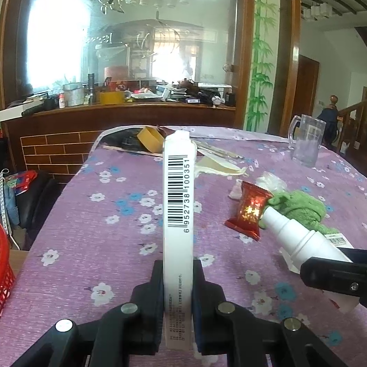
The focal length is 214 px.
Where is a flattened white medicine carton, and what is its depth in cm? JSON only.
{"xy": [177, 201], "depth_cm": 9.6}
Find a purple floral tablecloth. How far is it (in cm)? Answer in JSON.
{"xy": [110, 257], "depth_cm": 22.7}
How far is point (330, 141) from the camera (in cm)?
240.2
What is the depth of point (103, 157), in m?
0.460
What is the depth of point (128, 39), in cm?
76.0
